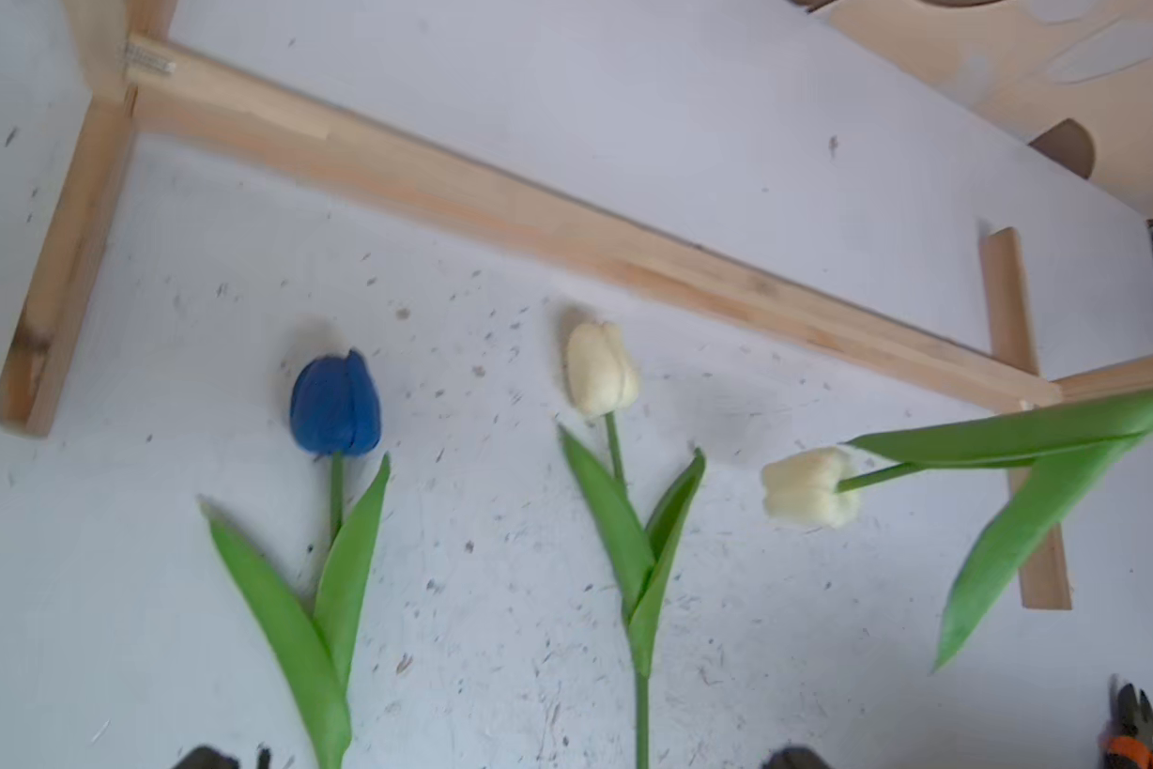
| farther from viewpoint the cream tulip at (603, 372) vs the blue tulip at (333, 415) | the cream tulip |
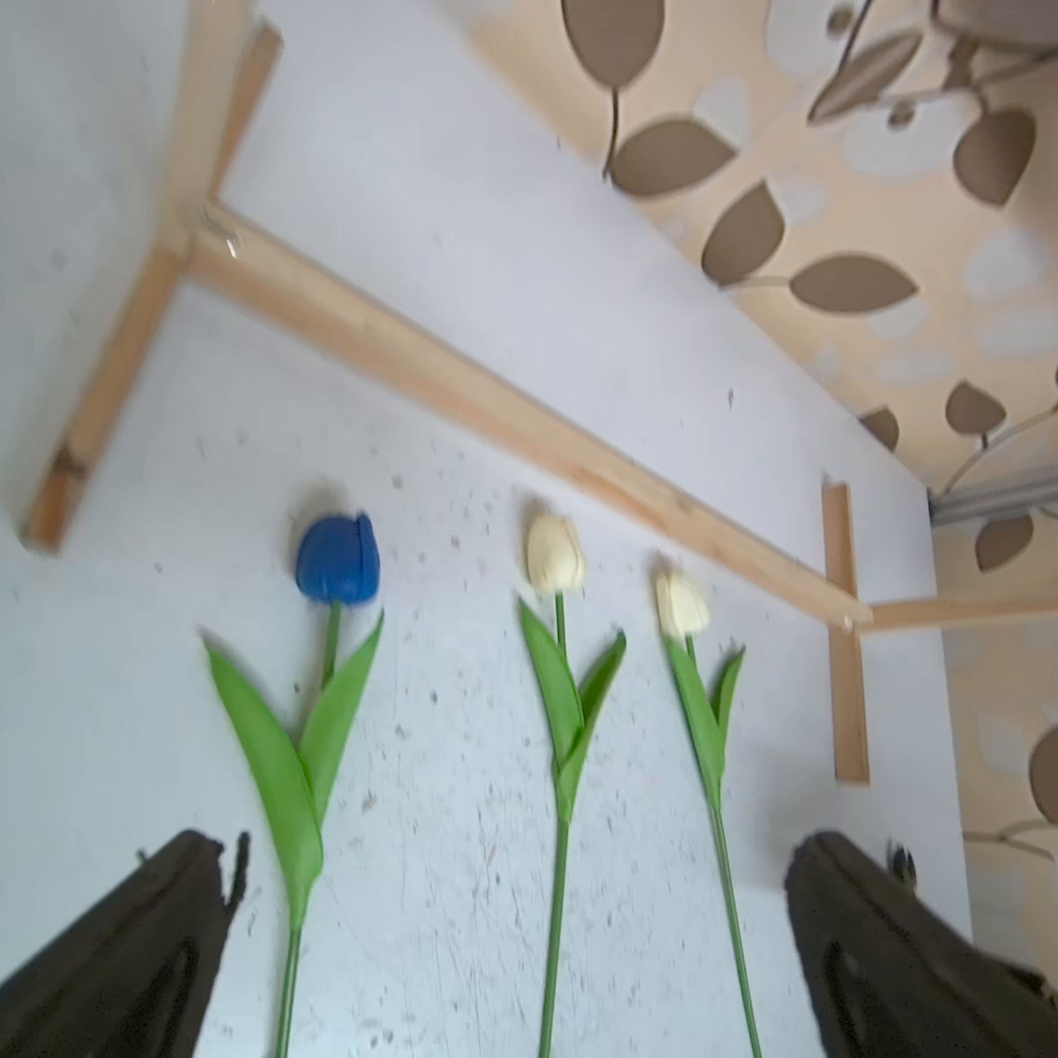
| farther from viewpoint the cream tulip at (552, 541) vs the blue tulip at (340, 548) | the cream tulip |
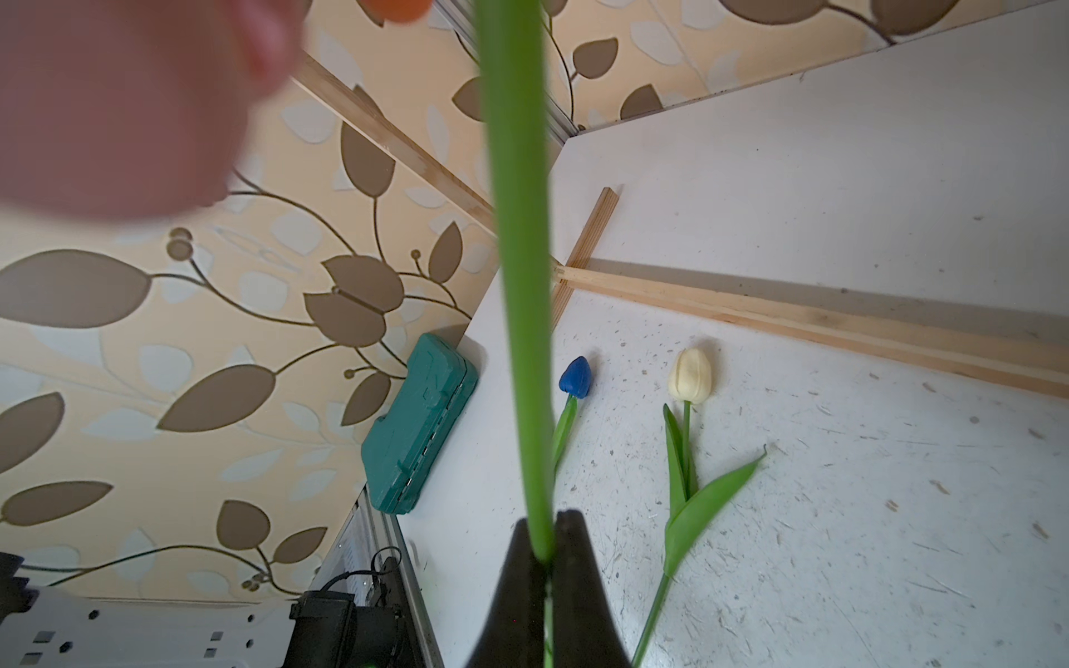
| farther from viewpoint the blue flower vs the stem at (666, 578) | the blue flower |
